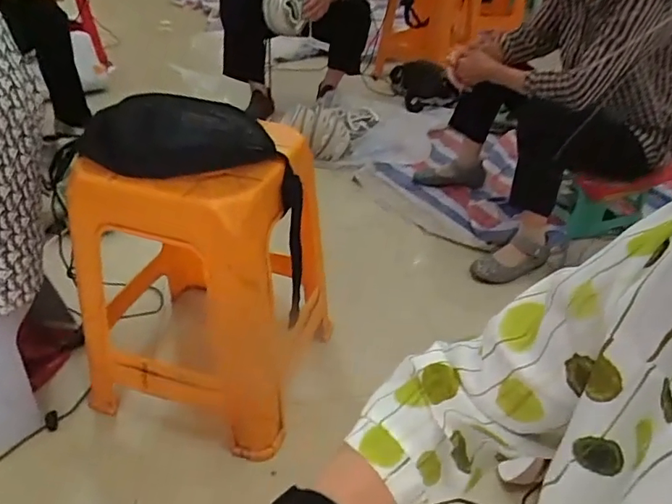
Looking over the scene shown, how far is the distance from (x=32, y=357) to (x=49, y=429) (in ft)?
0.560

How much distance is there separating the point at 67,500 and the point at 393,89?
6.781 feet

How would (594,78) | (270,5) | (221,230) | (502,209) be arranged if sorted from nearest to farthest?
(221,230) → (594,78) → (502,209) → (270,5)

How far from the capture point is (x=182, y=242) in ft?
2.442

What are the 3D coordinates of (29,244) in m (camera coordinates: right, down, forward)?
(-0.476, -0.012, 0.833)

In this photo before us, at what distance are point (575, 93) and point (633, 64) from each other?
5.29 inches

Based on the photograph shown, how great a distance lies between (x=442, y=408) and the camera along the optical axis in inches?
15.21

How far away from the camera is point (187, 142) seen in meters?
0.775

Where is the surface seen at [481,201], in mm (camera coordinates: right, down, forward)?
(439, -152, 1620)

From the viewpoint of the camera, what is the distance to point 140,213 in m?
0.737

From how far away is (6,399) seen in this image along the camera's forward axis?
0.913 m

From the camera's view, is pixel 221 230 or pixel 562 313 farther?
pixel 221 230

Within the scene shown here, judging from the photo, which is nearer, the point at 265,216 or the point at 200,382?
the point at 265,216

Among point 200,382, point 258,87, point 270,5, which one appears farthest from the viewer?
point 258,87

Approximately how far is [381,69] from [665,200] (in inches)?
58.23

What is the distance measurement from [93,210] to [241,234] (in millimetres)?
220

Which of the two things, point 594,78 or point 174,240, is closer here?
point 174,240

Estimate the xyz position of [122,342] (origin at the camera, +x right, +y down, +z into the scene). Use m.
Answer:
(-0.447, 0.190, 1.120)

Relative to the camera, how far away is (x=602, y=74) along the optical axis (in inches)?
46.89

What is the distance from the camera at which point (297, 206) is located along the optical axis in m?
0.850

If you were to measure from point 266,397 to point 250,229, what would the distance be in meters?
0.334

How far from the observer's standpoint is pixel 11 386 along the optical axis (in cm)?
91.5

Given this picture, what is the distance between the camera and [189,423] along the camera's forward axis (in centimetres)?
97.2
